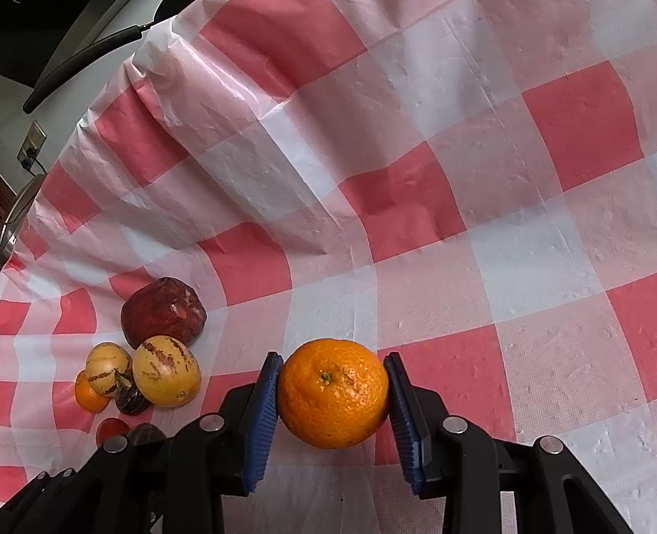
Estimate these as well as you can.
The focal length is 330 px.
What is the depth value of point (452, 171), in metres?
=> Roughly 0.153 m.
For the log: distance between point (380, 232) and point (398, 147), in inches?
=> Roughly 2.1 in.
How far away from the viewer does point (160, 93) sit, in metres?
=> Roughly 0.127 m.
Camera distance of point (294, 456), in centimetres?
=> Roughly 13.0 cm.
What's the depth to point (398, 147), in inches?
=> Roughly 5.9 in.
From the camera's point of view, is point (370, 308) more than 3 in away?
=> Yep.
